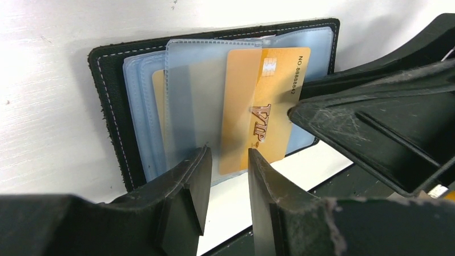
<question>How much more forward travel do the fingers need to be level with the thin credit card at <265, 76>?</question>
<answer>2.9 centimeters</answer>
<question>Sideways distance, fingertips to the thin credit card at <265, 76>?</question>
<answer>2.1 centimeters to the right</answer>
